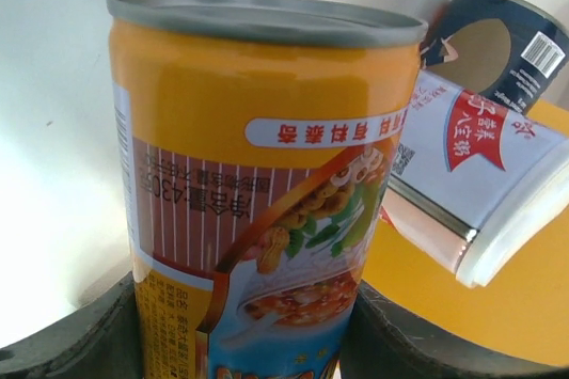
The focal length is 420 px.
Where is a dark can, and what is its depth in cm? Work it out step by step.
Position in the image: (494, 44)
Endpoints: (441, 17), (555, 74)
Apparent span = sqrt((555 - 441)^2 + (74 - 17)^2) = 127 px
True span: about 6.8 cm
Depth = focal length * true span / apparent span = 420 * 6.8 / 127 = 22.5 cm
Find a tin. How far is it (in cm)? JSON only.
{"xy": [262, 105], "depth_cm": 6.7}
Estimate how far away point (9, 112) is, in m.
0.135
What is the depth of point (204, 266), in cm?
8.5
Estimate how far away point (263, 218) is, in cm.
7.8
